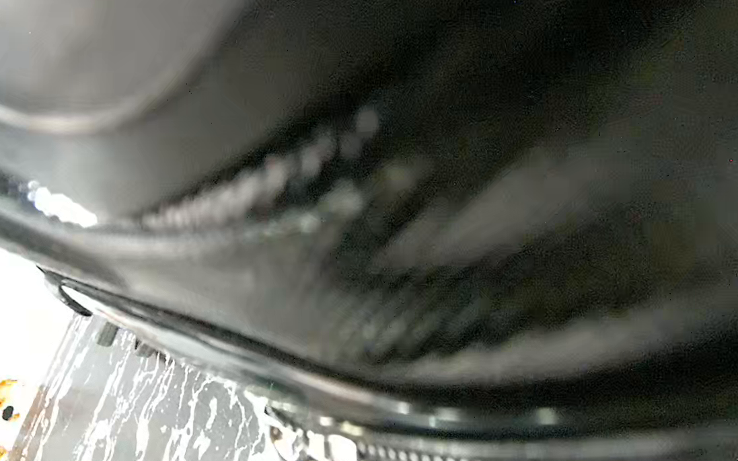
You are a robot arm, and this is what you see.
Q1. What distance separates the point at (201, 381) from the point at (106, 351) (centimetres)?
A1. Around 19.3 centimetres

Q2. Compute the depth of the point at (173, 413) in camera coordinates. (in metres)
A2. Around 0.290 metres

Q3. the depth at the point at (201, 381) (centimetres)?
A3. Around 28.1 centimetres

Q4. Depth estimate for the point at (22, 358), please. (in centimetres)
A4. Around 54.0 centimetres

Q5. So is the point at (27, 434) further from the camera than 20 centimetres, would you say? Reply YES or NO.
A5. YES

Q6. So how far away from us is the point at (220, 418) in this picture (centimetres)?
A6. Around 25.4 centimetres

